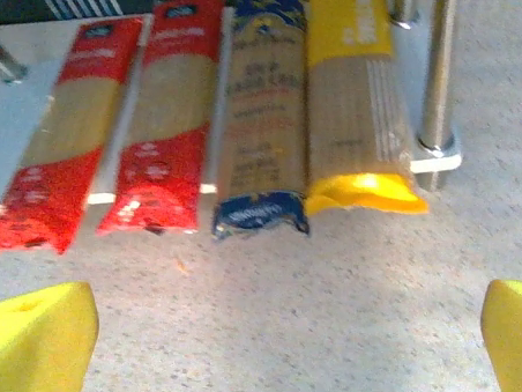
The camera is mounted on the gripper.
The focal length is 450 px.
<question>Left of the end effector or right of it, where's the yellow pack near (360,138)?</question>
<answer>Pretty sure it's right.</answer>
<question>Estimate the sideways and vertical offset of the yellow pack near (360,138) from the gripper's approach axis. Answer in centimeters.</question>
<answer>Shift 6.0 centimeters to the right and 8.5 centimeters down.</answer>
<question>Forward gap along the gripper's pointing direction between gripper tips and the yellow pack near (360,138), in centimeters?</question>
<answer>Close to 24.9 centimeters.</answer>
